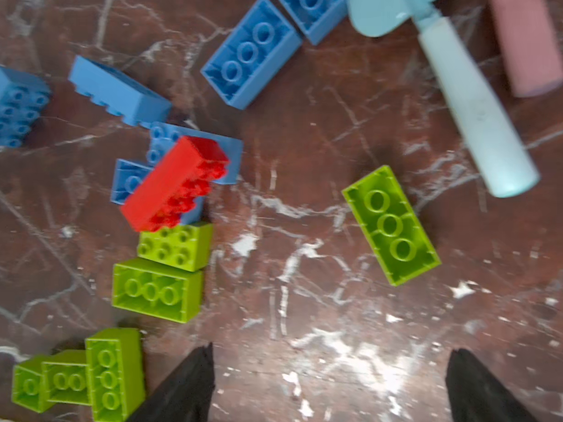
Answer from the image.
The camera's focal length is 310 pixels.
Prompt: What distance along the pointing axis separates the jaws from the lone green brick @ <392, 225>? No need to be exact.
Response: 10 cm.

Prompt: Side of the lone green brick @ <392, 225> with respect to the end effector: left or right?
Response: Right.

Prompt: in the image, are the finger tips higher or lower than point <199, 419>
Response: Higher.

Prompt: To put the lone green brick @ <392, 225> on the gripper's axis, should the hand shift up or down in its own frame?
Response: Down.

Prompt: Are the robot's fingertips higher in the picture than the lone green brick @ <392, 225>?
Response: No.

